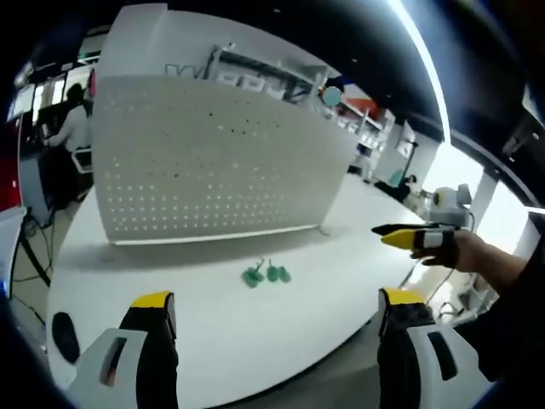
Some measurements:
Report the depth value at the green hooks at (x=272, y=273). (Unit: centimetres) It's roughly 42.2 cm from the lens.
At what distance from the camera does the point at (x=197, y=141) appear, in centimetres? It's roughly 31.0 cm from the lens.
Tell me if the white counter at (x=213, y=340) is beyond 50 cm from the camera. no
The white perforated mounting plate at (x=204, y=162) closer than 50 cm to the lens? yes
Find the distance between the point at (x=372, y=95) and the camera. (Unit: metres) Depth: 3.299 m.
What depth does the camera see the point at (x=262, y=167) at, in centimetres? Its depth is about 42.1 cm.
